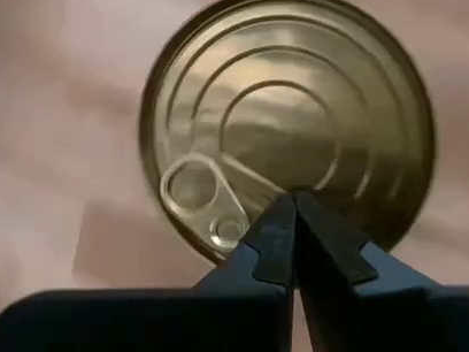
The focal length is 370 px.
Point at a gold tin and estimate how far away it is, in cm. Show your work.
Location: (286, 108)
Edges: (140, 131), (430, 110)
Apparent size = √((430 − 140)² + (131 − 110)²) = 291 px
Real size ≈ 10.9 cm
Depth = focal length × real size / apparent size = 370 × 10.9 / 291 = 13.9 cm
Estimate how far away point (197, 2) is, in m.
0.138
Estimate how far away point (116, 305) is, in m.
0.035
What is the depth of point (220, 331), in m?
0.036
